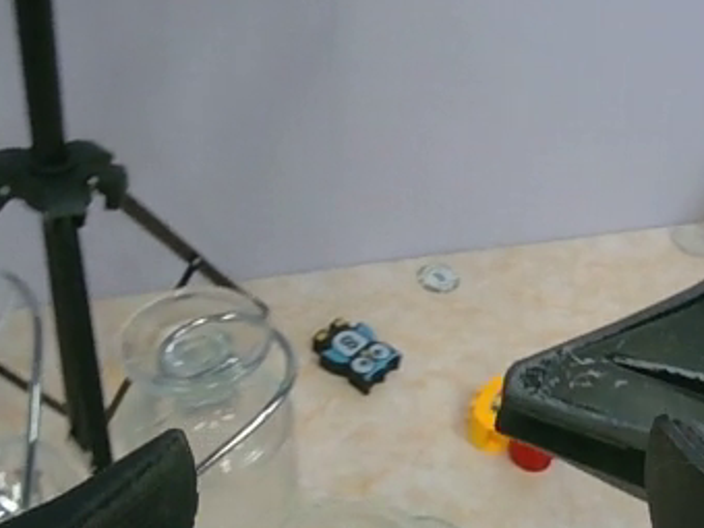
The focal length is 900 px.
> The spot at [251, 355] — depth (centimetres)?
33.2 cm
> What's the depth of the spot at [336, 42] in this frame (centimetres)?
73.0 cm
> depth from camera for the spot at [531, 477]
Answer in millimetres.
726 mm
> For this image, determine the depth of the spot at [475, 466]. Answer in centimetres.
72.7 cm
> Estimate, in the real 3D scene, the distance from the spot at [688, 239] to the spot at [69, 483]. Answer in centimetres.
71.3 cm
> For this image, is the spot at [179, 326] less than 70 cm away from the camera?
yep
